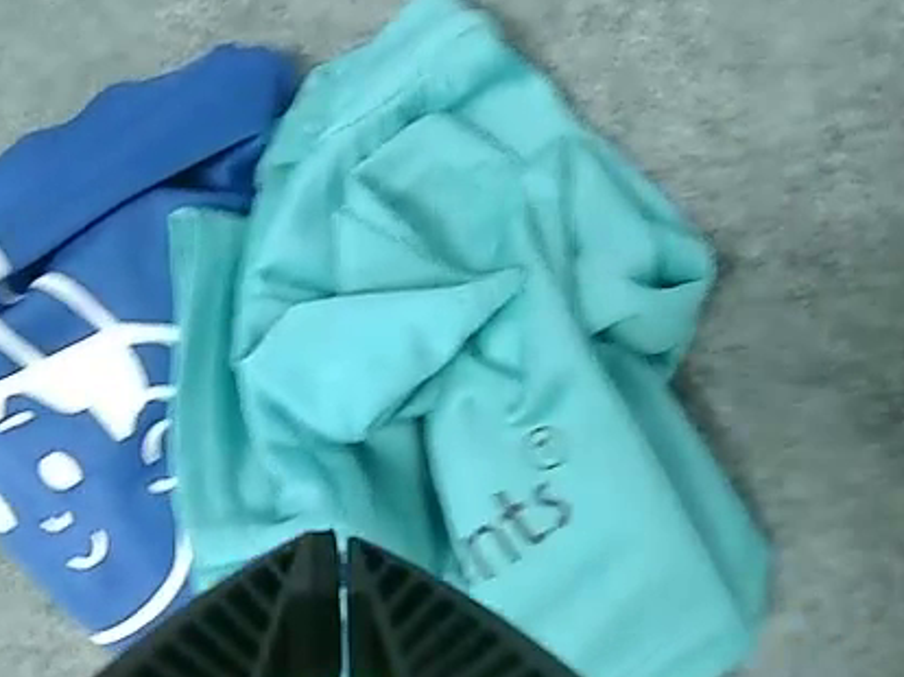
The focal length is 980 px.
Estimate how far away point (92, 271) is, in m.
0.271
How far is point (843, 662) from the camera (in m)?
0.276
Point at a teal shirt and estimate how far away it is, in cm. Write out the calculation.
Pixel: (439, 328)
Edges: (254, 208), (715, 676)
Apparent size = √((715 − 254)² + (676 − 208)²) = 657 px
Actual size ≈ 18.0 cm
Distance from the camera = focal length × actual size / apparent size = 980 × 18.0 / 657 = 26.8 cm
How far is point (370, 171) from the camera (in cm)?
27.8
